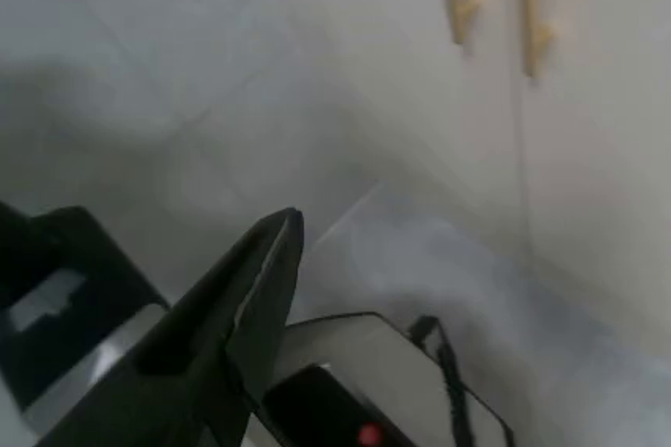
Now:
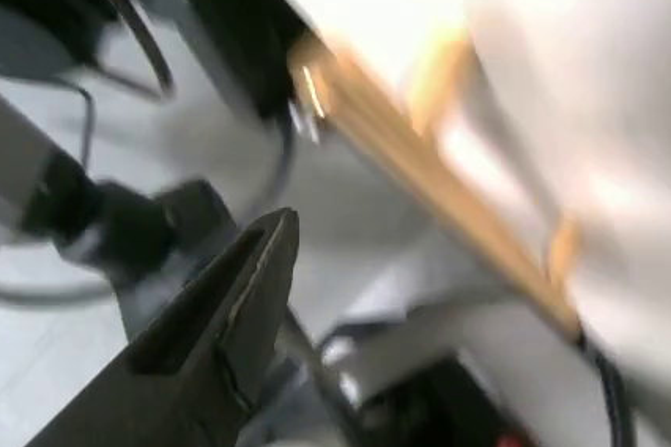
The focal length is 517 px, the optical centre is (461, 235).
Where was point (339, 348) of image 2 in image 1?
hidden
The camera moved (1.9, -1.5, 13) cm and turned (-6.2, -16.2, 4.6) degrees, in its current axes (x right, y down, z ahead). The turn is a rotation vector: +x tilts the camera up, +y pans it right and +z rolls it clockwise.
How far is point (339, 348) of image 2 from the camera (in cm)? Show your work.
Same point in image 1: hidden, so can't triangulate
Depth ≈ 70.3 cm
